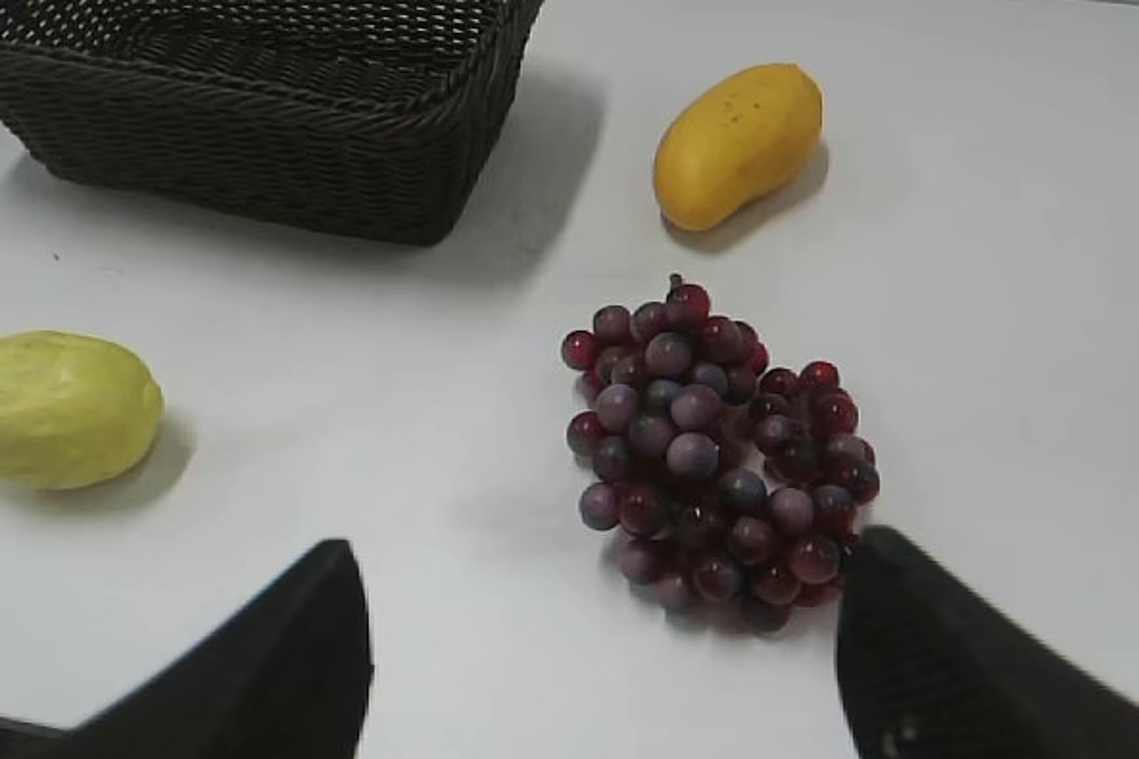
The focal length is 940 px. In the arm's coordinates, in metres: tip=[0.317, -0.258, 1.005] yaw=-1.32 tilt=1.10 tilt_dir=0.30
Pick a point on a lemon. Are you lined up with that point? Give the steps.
Lemon: at (73, 410)
Spot straight below the gripper: below the picture
Offset right in the picture ≈ -0.231 m
Offset up in the picture ≈ 0.192 m
Picture right, in the arm's axes = (cos(yaw), sin(yaw)) = (cos(-1.32), sin(-1.32)) = (0.248, -0.969)
Picture up, in the arm's axes = (-sin(yaw), cos(yaw)) = (0.969, 0.248)
Move = offset right * picture right + offset up * picture up = -0.231 * (0.248, -0.969) + 0.192 * (0.969, 0.248) = (0.129, 0.271) m
Target = tip + move = (0.317, -0.258) + (0.129, 0.271) = (0.446, 0.013) m
Distance to move = sqrt(0.129^2 + 0.271^2) = 0.300 m
Lined up (within 0.02 m)? 0.300 >= 0.02, so no
